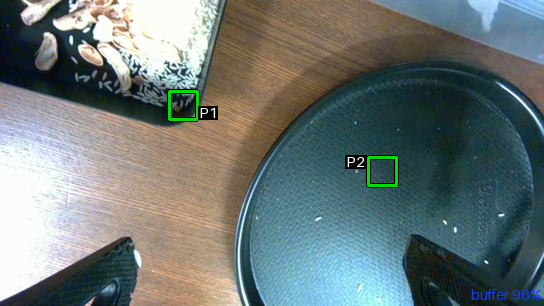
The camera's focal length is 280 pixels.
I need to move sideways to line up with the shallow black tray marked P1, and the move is 3.0 inches left.
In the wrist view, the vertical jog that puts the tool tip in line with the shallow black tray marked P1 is 0.2 inches up.
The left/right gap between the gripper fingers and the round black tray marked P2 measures 4.4 inches right.
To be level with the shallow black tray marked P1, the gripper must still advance 6.3 inches.
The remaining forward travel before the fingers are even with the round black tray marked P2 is 6.9 inches.
